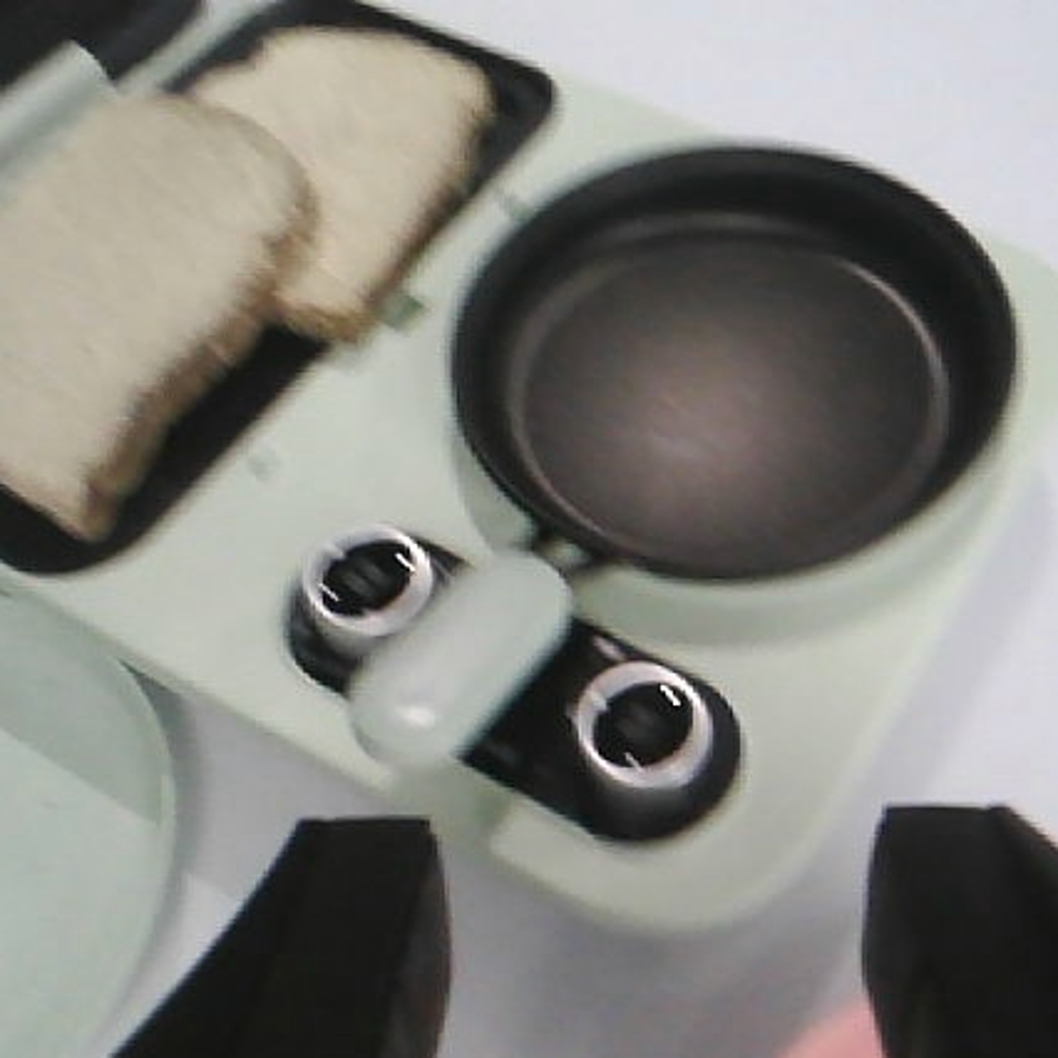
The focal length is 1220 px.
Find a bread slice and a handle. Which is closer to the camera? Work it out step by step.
Bread slice: at (45, 358), depth ≈ 35.2 cm
Handle: at (438, 684), depth ≈ 28.0 cm
Comparison: 28.0 < 35.2
Closer: handle
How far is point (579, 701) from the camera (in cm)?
31.6
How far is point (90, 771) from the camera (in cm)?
36.9
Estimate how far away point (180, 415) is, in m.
0.367
